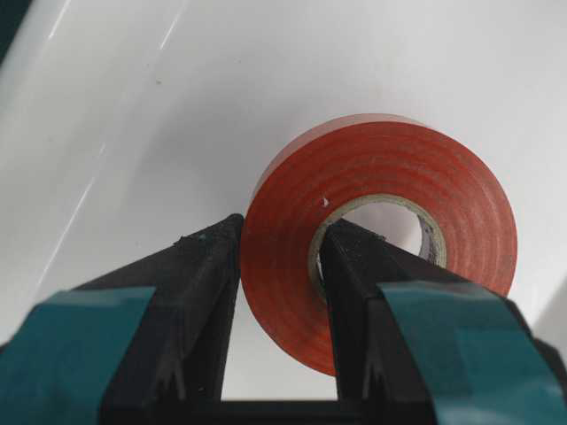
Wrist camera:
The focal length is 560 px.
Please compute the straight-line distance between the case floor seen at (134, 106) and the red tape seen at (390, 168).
9.6cm
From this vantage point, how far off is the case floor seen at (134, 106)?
18.8cm
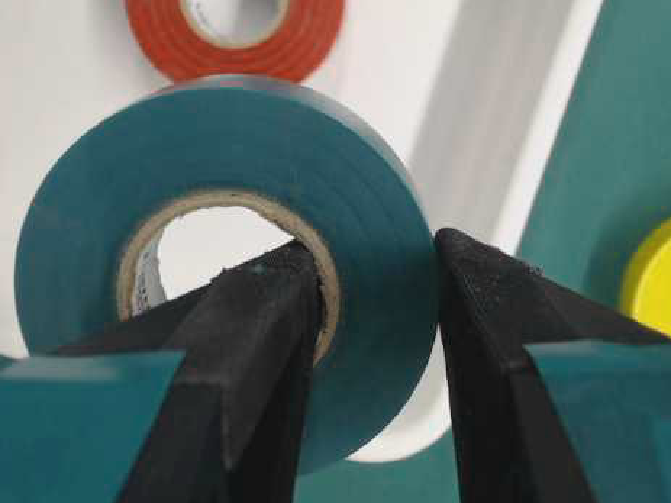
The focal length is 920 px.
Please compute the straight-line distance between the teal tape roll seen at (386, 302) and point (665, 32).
22.3cm
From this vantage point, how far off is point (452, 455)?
35.7cm
